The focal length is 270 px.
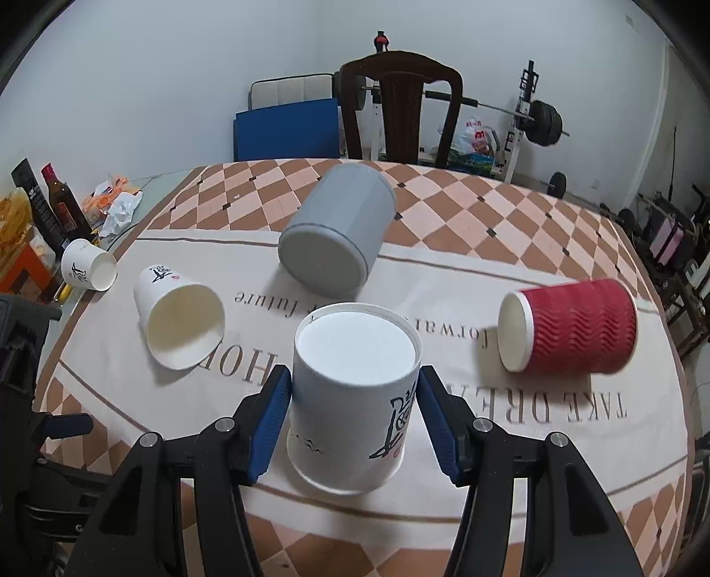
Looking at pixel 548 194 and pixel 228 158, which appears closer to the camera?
pixel 228 158

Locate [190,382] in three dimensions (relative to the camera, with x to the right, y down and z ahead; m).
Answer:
(-0.125, 0.063, 0.176)

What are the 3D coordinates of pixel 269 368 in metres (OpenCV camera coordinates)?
(-0.060, 0.048, 0.186)

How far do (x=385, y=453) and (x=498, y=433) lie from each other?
6.0 centimetres

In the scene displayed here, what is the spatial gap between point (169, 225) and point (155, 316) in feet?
0.733

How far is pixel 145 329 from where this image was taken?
152mm

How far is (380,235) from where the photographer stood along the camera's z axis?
214mm

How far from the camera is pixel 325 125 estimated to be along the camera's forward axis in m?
0.929

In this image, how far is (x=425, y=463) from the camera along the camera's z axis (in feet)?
0.472

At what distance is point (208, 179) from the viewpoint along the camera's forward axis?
388 millimetres

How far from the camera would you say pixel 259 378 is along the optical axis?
0.181m

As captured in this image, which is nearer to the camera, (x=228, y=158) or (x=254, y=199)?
(x=254, y=199)

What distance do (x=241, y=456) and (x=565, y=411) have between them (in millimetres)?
220

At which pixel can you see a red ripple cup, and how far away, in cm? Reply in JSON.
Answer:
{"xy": [573, 331], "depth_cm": 12.8}

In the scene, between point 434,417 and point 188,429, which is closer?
point 434,417

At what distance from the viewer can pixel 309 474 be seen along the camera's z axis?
0.120m

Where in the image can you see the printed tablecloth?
(592, 448)

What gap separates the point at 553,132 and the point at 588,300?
1.795 meters

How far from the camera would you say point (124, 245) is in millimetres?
292

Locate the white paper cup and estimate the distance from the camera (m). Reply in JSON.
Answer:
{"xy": [353, 400], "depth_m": 0.096}
